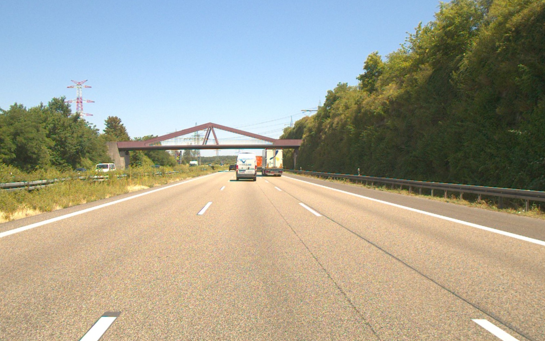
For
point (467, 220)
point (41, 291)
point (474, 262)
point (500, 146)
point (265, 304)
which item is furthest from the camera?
point (500, 146)

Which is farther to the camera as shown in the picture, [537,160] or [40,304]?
[537,160]

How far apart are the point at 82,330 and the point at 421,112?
38811mm

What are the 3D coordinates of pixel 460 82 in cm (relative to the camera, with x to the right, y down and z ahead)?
(1165, -519, 3493)

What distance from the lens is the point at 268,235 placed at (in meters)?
12.4

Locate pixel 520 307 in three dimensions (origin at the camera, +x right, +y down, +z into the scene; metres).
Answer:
(2.74, 1.43, 6.27)

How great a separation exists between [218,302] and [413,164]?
37.0 metres

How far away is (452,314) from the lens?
588cm

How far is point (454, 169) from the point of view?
3248cm

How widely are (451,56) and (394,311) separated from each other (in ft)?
118

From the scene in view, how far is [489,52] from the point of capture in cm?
3136

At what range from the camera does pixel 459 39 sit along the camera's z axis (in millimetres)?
37382

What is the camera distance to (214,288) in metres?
7.05

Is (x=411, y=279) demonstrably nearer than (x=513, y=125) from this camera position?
Yes

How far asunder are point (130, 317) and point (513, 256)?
705 cm

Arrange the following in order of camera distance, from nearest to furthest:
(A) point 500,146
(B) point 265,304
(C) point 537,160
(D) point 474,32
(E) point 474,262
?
(B) point 265,304, (E) point 474,262, (C) point 537,160, (A) point 500,146, (D) point 474,32

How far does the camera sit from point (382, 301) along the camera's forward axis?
641 centimetres

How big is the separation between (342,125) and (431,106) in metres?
37.1

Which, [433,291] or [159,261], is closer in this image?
[433,291]

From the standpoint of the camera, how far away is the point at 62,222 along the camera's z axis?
14.3 metres

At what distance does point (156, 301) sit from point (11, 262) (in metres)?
3.58

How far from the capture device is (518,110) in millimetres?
27257

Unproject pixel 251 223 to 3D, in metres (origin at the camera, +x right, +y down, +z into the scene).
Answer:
(-0.55, 1.33, 14.70)
